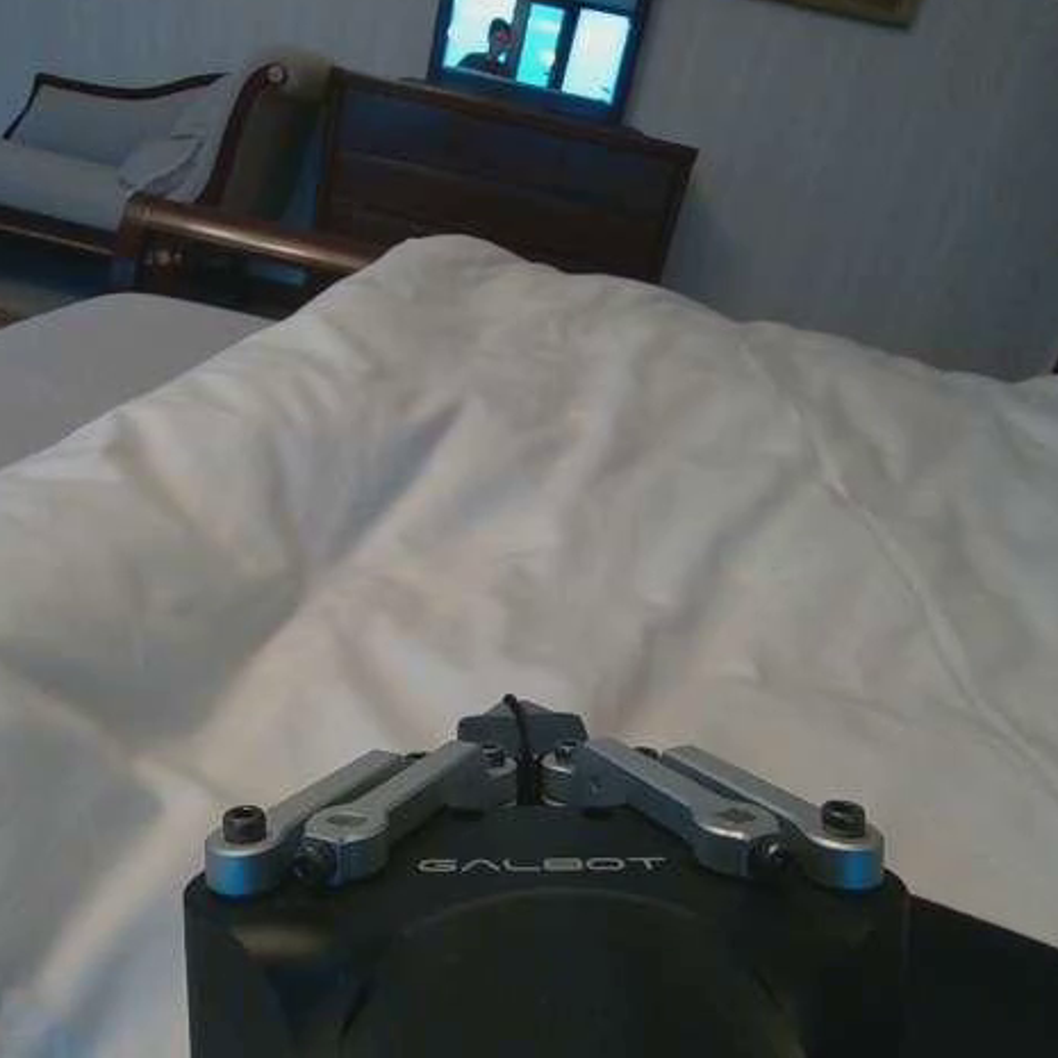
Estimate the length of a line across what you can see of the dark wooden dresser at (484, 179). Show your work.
Real span: about 111.9 cm
Edge pixels: (325, 150), (677, 214)
Span in the image = sqrt((677 - 325)^2 + (214 - 150)^2) = 358 px
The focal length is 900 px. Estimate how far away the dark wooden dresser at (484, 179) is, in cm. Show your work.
Depth = focal length * real span / span in the image = 900 * 111.9 / 358 = 281.3 cm
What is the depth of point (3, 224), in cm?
274.0
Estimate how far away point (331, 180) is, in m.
2.848
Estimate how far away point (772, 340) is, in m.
1.252
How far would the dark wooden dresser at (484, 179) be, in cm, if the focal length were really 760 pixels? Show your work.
Depth = focal length * real span / span in the image = 760 * 111.9 / 358 = 237.6 cm
